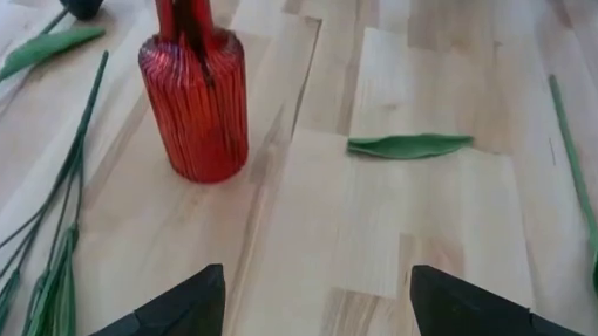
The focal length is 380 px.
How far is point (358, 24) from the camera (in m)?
0.384
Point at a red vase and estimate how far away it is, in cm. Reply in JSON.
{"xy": [192, 54], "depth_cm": 20.0}
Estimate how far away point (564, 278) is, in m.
0.246
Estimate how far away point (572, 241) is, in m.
0.262
